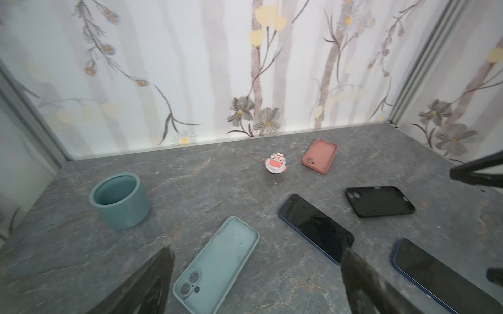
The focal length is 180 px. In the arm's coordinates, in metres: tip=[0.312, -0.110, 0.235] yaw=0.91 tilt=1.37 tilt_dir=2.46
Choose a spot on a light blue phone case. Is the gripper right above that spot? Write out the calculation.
Light blue phone case: at (208, 277)
Going straight down, the gripper lands: below the image
Gap right in the image: about -0.060 m
Gap up in the image: about 0.070 m
Image right, in the arm's axes = (cos(yaw), sin(yaw)) = (cos(0.91), sin(0.91)) = (0.614, 0.790)
Image up, in the arm's axes = (-sin(yaw), cos(yaw)) = (-0.790, 0.614)
Move = gap right * image right + gap up * image up = -0.060 * (0.614, 0.790) + 0.070 * (-0.790, 0.614) = (-0.092, -0.004) m
New position = tip + move = (0.312, -0.110) + (-0.092, -0.004) = (0.220, -0.114) m
Distance to move = sqrt((-0.092)^2 + (-0.004)^2) = 0.092 m
Lined up (within 0.02 m)? 0.092 >= 0.02, so no
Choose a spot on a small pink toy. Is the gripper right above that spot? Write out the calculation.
Small pink toy: at (275, 162)
Going straight down, the gripper lands: below the image
Gap right in the image: about 0.066 m
Gap up in the image: about 0.302 m
Image right, in the arm's axes = (cos(yaw), sin(yaw)) = (cos(0.91), sin(0.91)) = (0.614, 0.790)
Image up, in the arm's axes = (-sin(yaw), cos(yaw)) = (-0.790, 0.614)
Move = gap right * image right + gap up * image up = 0.066 * (0.614, 0.790) + 0.302 * (-0.790, 0.614) = (-0.198, 0.238) m
New position = tip + move = (0.312, -0.110) + (-0.198, 0.238) = (0.114, 0.128) m
Distance to move = sqrt((-0.198)^2 + 0.238^2) = 0.310 m
Lined up (within 0.02 m)? 0.310 >= 0.02, so no
